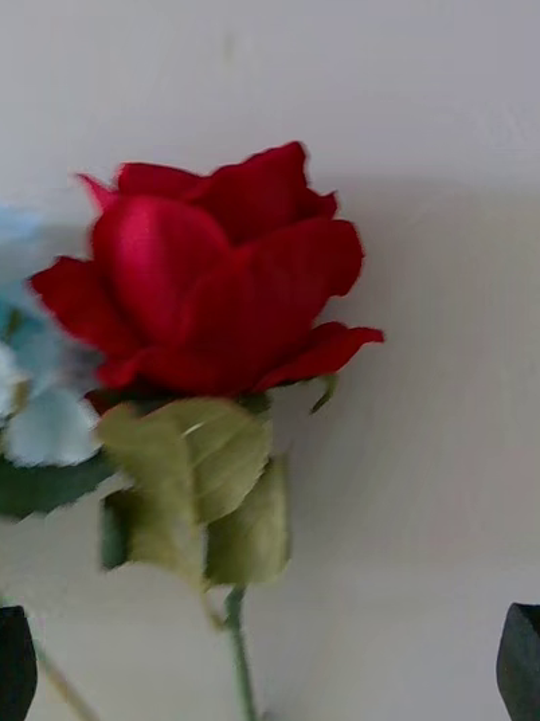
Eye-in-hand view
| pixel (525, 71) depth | 16.6 cm |
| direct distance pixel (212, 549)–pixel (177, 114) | 14.2 cm |
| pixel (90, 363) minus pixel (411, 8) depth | -2.5 cm |
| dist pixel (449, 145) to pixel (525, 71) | 3.1 cm |
